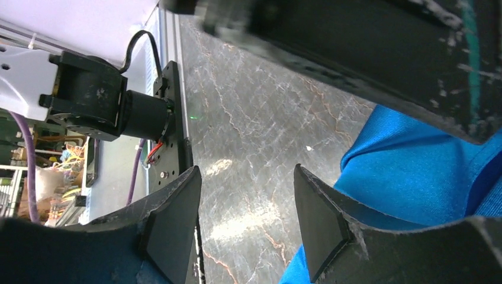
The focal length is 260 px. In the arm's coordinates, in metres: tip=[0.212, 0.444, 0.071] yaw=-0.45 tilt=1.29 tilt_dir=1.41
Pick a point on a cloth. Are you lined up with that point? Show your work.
Cloth: pixel (422, 176)
Going straight down, the gripper lands at: (307, 181)
Error right in the picture ≈ 0.076 m
Error up in the picture ≈ -0.005 m
Picture right, in the arm's axes = (cos(yaw), sin(yaw)) = (cos(-0.45), sin(-0.45)) = (0.900, -0.435)
Picture up, in the arm's axes = (-sin(yaw), cos(yaw)) = (0.435, 0.900)
Move = error right × picture right + error up × picture up = 0.076 × (0.900, -0.435) + (-0.005) × (0.435, 0.900) = (0.066, -0.038) m
New position = tip + move = (0.212, 0.444) + (0.066, -0.038) = (0.278, 0.406) m
Distance to move = √(0.066² + (-0.038)²) = 0.076 m
Lined up (within 0.02 m)? 0.076 ≥ 0.02, so no
